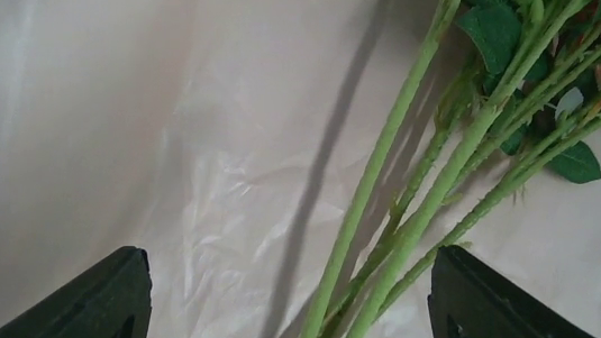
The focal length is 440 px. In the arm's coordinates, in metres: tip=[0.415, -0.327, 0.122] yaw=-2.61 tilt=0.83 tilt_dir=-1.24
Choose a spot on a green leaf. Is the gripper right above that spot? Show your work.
Green leaf: pixel (577, 165)
Spot straight below the gripper: (240, 281)
Error right in the image: about 0.188 m
Error up in the image: about 0.060 m
Image right, in the arm's axes = (cos(yaw), sin(yaw)) = (cos(-2.61), sin(-2.61)) = (-0.862, -0.507)
Image up, in the arm's axes = (-sin(yaw), cos(yaw)) = (0.507, -0.862)
Move = error right * image right + error up * image up = 0.188 * (-0.862, -0.507) + 0.060 * (0.507, -0.862) = (-0.132, -0.147) m
New position = tip + move = (0.415, -0.327) + (-0.132, -0.147) = (0.283, -0.474) m
Distance to move = sqrt((-0.132)^2 + (-0.147)^2) = 0.198 m
Lined up (within 0.02 m)? 0.198 >= 0.02, so no
